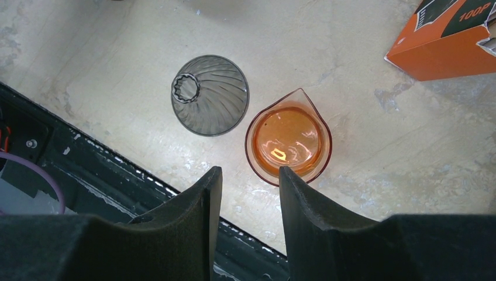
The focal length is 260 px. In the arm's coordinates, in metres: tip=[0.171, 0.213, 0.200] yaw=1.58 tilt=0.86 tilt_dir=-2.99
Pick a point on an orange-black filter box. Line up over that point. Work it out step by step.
Orange-black filter box: pixel (443, 48)
Spot straight below the gripper: (267, 155)
Offset right in the picture: about 0.157 m
Offset up in the picture: about 0.097 m
Picture right, in the arm's axes = (cos(yaw), sin(yaw)) = (cos(1.58), sin(1.58)) = (-0.009, 1.000)
Picture up, in the arm's axes = (-sin(yaw), cos(yaw)) = (-1.000, -0.009)
Move = offset right * picture right + offset up * picture up = 0.157 * (-0.009, 1.000) + 0.097 * (-1.000, -0.009) = (-0.098, 0.156) m
New position = tip + move = (0.171, 0.213) + (-0.098, 0.156) = (0.073, 0.369) m
Length of the move = sqrt((-0.098)^2 + 0.156^2) = 0.184 m
Lined up to begin with (within 0.02 m)? 0.184 >= 0.02, so no
